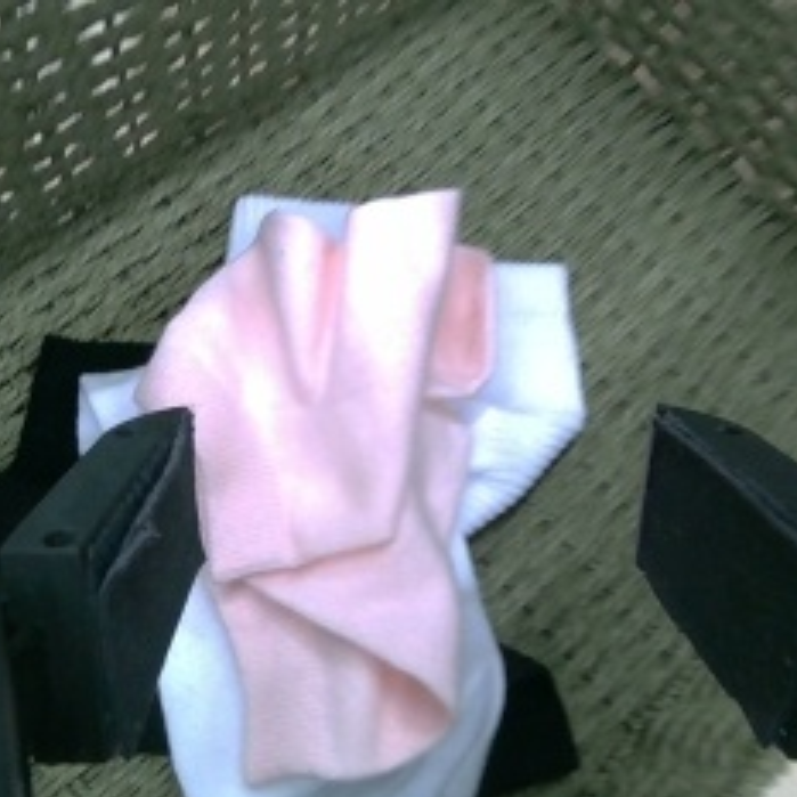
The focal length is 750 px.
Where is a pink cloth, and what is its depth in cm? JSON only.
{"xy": [326, 350], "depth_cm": 18.6}
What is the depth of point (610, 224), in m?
0.280
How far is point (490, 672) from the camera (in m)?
0.194
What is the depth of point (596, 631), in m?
0.226
